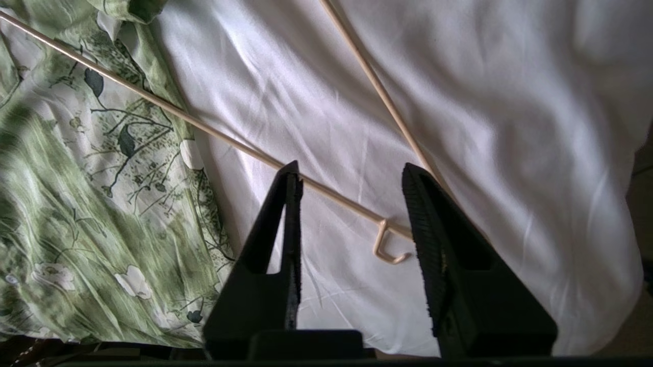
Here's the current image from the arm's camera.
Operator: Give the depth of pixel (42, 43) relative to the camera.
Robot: Pixel (42, 43) sits about 21.0 centimeters away.
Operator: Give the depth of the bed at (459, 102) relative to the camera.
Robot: The bed at (459, 102) sits about 17.7 centimeters away.
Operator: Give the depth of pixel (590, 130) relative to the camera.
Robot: Pixel (590, 130) sits about 18.0 centimeters away.
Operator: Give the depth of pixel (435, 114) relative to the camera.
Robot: Pixel (435, 114) sits about 18.2 centimeters away.
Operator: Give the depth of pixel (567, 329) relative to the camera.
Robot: Pixel (567, 329) sits about 24.8 centimeters away.
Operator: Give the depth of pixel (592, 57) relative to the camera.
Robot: Pixel (592, 57) sits about 16.5 centimeters away.
